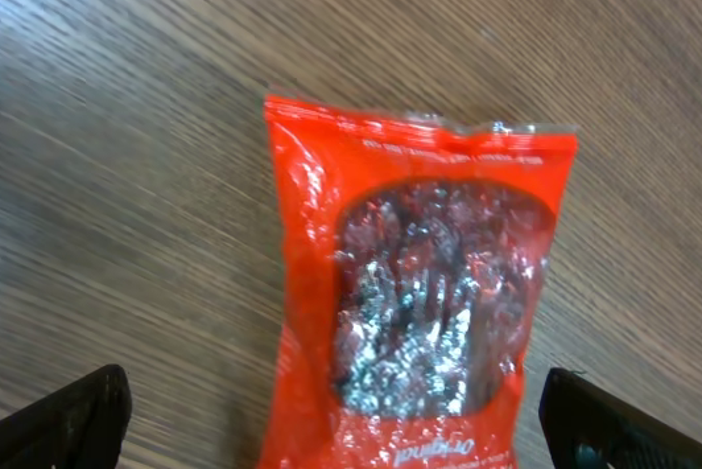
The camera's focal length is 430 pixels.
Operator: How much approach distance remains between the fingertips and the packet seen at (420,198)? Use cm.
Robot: 6.0 cm.
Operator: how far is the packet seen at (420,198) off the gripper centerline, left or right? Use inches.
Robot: Right by 1.1 in.
